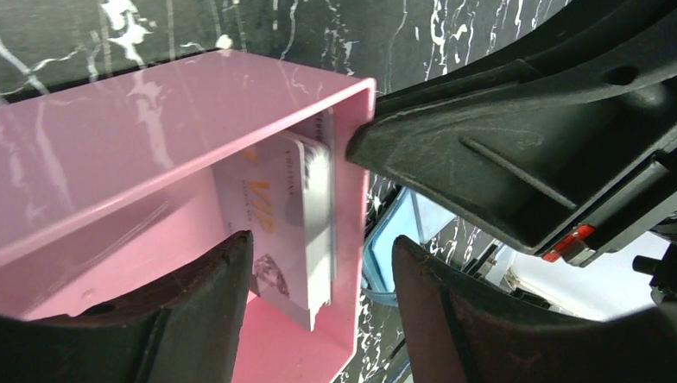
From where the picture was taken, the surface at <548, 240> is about 13.6 centimeters away.
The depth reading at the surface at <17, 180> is 7.4 centimeters.
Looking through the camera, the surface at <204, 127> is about 9.3 centimeters away.
